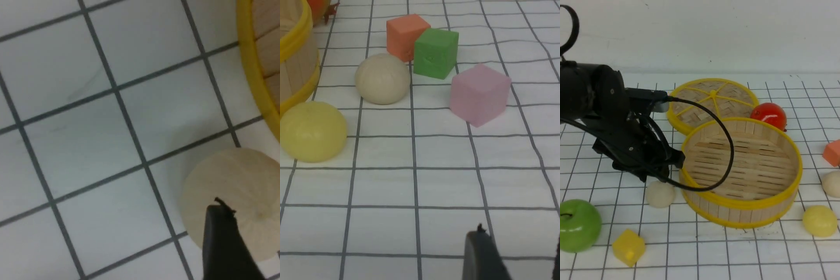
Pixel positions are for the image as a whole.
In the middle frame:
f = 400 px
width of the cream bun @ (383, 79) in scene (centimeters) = 5.1
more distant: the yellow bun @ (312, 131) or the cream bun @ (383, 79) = cream bun
